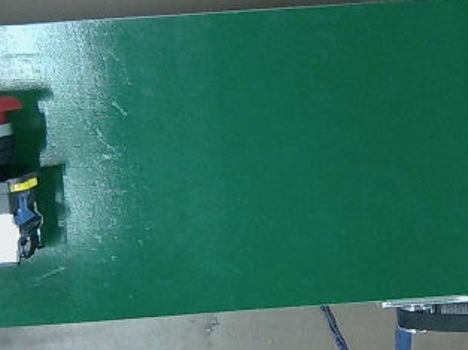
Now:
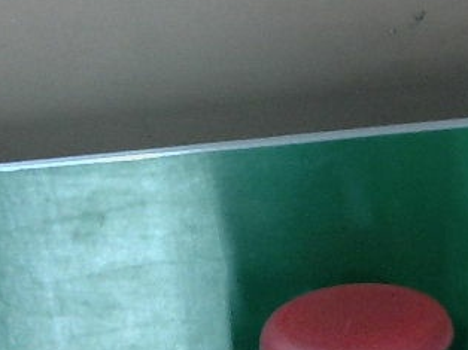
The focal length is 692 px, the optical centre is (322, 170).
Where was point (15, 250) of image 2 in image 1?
[86, 63]
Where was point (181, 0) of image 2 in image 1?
out of view
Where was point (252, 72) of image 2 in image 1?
out of view
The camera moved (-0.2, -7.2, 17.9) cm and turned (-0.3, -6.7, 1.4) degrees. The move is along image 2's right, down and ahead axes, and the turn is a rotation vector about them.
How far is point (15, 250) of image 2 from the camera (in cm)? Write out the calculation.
Match in image 1: (86, 63)
Lens distortion: small
Corrected for the turn = (86, 63) rotated by (0.3, 6.7, -1.4) degrees = (171, 67)
Shift in y = 67 - 250 = -183 px
Pixels from centre = 67 - 170 = -103 px
Depth = (focal length × move down - pixels from centre × move ahead) / shift = (692 × (-7.2) - (-103) × 17.9) / (-183) = (-4982.4 - (-1843.7)) / (-183) = -3138.7 / (-183) = 17.2 cm
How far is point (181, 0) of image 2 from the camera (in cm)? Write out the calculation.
Match in image 1: out of view, so can't triangulate
Depth by eye ≈ 22.6 cm
